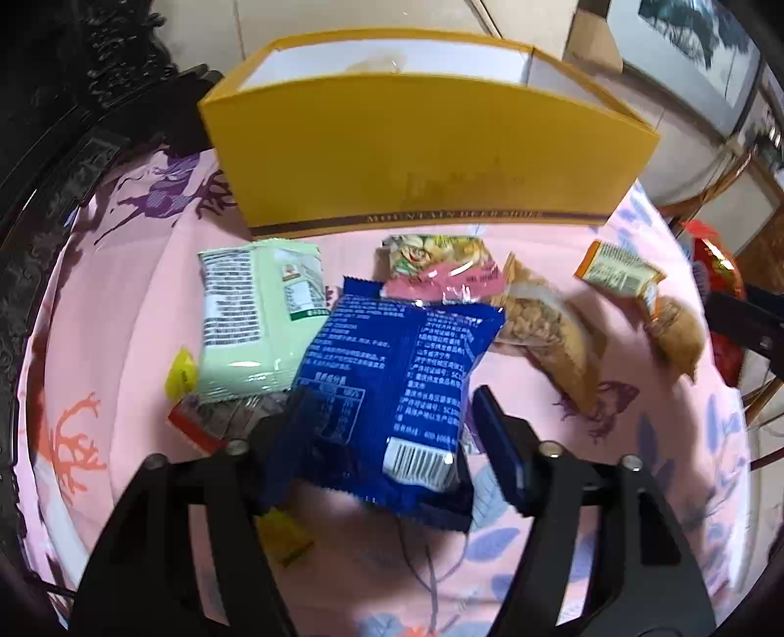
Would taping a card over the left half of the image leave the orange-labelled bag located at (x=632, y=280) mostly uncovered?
yes
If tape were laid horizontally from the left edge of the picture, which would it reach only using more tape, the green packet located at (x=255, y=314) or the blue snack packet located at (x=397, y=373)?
the blue snack packet
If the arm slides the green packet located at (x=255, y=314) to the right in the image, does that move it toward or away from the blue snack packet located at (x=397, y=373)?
toward
